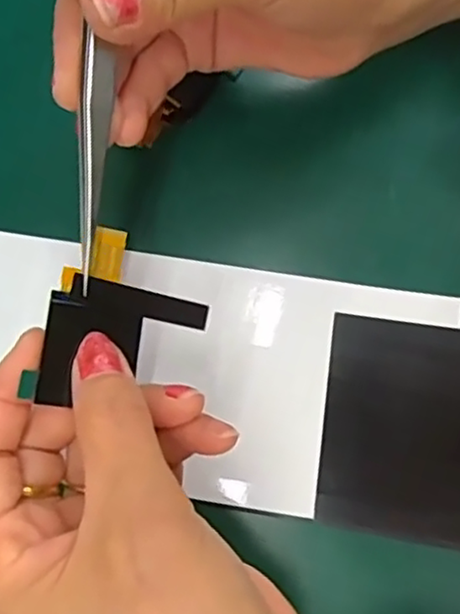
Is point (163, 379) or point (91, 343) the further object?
point (163, 379)

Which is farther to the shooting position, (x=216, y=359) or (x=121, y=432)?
(x=216, y=359)

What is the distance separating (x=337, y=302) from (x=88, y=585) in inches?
5.28

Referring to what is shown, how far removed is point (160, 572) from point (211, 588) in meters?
0.012

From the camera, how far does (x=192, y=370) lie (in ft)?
0.800

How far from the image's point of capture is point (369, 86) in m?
0.259

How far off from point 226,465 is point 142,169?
118 mm

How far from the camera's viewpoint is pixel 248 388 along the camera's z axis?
244 mm

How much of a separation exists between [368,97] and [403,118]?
0.051 ft

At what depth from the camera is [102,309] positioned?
19.1 centimetres

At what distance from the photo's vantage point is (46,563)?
16.4 cm

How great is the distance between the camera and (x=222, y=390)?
0.244 meters

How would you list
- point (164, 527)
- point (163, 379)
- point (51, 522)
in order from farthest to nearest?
point (163, 379), point (51, 522), point (164, 527)

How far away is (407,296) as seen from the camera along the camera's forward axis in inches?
9.70

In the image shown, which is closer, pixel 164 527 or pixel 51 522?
pixel 164 527

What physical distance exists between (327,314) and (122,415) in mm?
103

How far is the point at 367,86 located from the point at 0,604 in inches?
8.50

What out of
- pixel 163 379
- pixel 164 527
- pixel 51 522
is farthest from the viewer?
pixel 163 379

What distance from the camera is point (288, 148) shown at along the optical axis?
0.855ft

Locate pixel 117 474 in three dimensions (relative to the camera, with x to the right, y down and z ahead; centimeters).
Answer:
(-2.8, 4.0, 16.2)

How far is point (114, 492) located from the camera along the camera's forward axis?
0.160 meters

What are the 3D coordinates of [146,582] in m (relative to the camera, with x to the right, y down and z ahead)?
(-0.019, 0.061, 0.151)

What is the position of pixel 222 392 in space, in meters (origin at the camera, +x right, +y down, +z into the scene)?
(-0.003, 0.031, 0.243)
